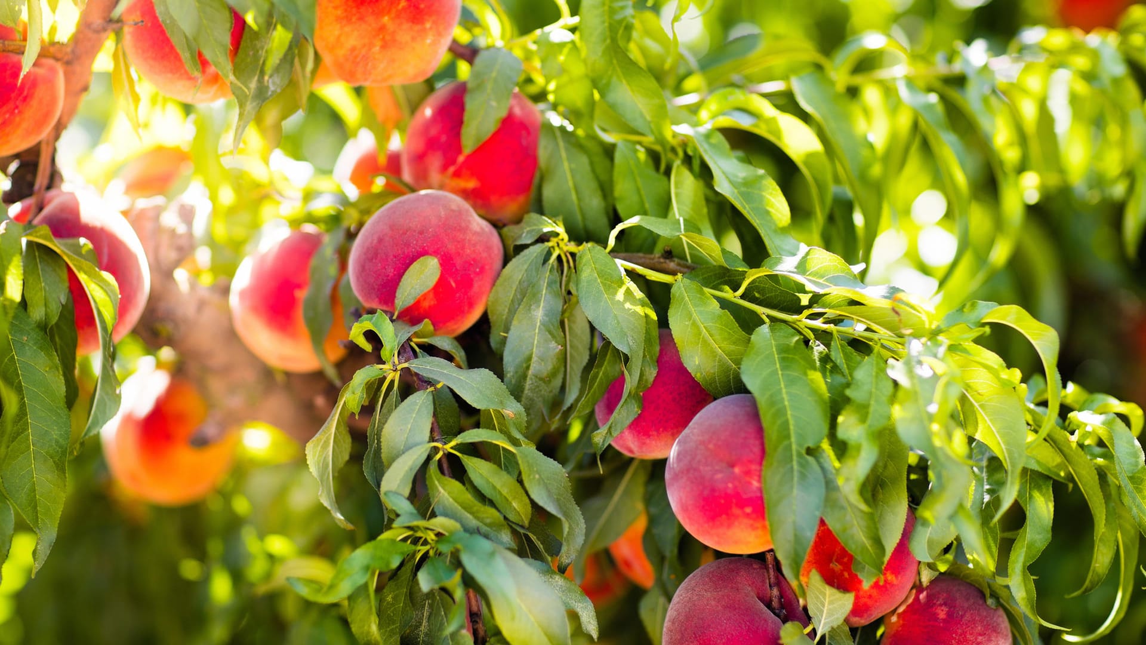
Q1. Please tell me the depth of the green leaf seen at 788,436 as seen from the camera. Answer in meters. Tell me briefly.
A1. Close to 0.584 m.

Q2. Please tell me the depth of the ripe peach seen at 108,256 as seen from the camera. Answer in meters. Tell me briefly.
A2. Close to 0.733 m.

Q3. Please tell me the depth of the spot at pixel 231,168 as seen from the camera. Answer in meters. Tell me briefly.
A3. Close to 0.920 m.

